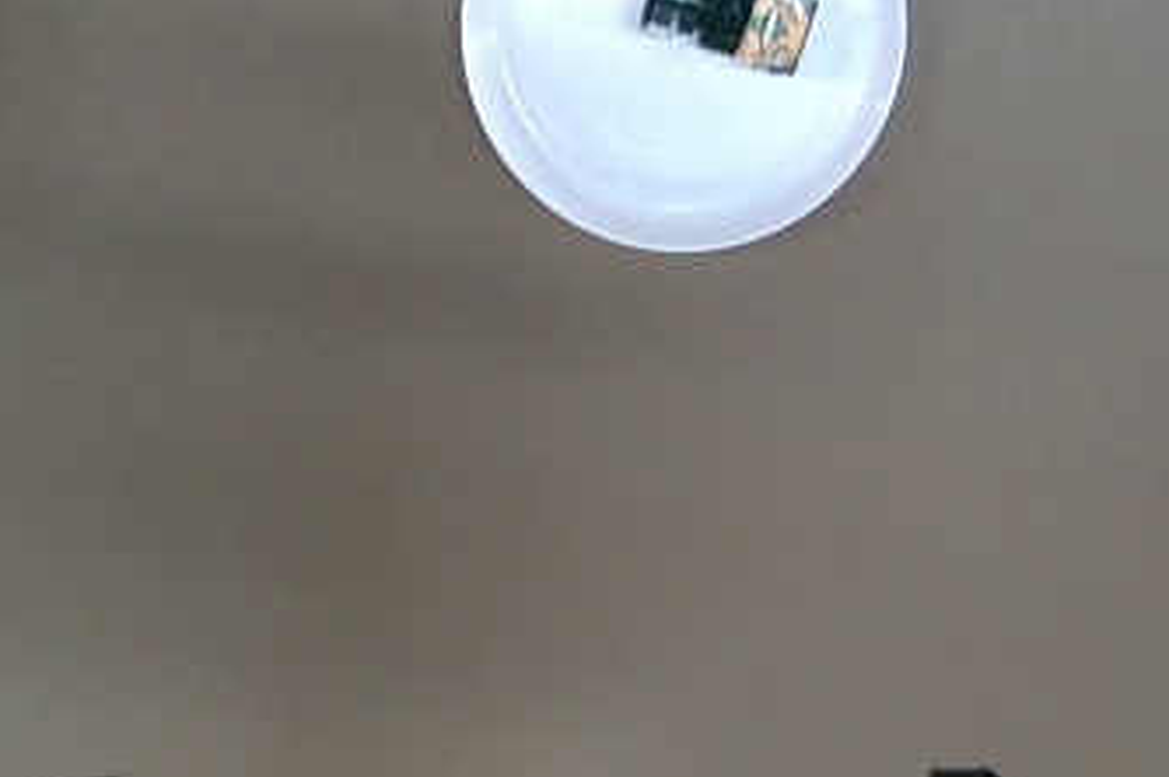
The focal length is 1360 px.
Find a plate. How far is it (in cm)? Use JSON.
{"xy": [680, 183], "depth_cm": 59.1}
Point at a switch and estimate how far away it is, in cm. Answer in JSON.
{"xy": [733, 8], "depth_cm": 54.8}
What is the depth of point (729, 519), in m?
0.633
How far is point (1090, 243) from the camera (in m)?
0.586
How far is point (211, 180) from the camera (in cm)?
61.1
